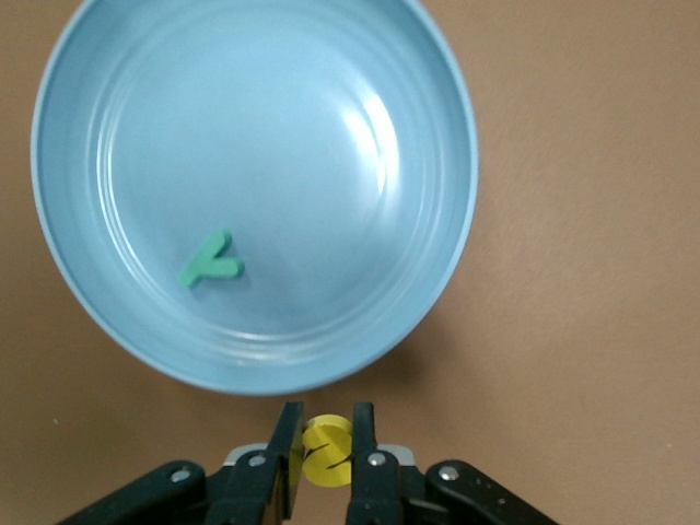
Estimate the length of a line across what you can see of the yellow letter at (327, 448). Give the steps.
True size ≈ 2.6 cm
Edge pixels: (327, 415), (327, 487)
Size in the image = 487 - 415 = 72 px
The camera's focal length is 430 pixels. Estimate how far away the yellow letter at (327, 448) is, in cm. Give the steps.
Depth = focal length · true size / size in the image = 430 · 2.6 / 72 = 15.5 cm
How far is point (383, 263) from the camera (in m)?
0.20
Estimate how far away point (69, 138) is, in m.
0.20
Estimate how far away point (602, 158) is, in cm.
19.2
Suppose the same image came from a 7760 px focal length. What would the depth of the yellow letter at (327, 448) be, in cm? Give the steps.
Depth = focal length · true size / size in the image = 7760 · 2.6 / 72 = 280.2 cm
